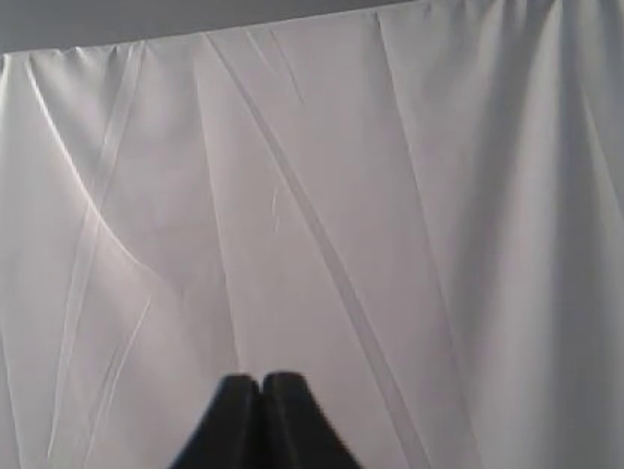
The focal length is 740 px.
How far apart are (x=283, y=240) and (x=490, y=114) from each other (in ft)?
1.021

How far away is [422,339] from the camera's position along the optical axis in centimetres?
92.8

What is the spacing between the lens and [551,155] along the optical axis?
95.5cm

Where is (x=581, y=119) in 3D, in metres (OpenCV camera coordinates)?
(0.340, -0.146, 0.966)

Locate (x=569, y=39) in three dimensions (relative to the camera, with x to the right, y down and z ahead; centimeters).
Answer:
(32.9, -25.0, 97.8)

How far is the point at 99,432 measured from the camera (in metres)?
0.910

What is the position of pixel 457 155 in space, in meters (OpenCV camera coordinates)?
(0.185, -0.102, 0.962)

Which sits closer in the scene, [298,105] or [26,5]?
[298,105]

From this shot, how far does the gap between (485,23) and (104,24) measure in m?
0.529

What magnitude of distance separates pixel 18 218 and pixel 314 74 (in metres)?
0.434

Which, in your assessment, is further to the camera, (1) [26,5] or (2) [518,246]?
(1) [26,5]

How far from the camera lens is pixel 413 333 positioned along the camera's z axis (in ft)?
3.047

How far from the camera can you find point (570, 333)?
927 mm

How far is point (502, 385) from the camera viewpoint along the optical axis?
36.29 inches

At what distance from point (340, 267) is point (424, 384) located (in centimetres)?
17.5

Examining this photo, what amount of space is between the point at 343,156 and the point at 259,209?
12.8 centimetres

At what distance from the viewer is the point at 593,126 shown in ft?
3.169

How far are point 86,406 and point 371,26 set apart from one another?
24.29 inches

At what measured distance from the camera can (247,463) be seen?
3.57 inches

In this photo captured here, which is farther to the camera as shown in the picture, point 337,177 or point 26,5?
point 26,5

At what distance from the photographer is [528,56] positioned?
985mm
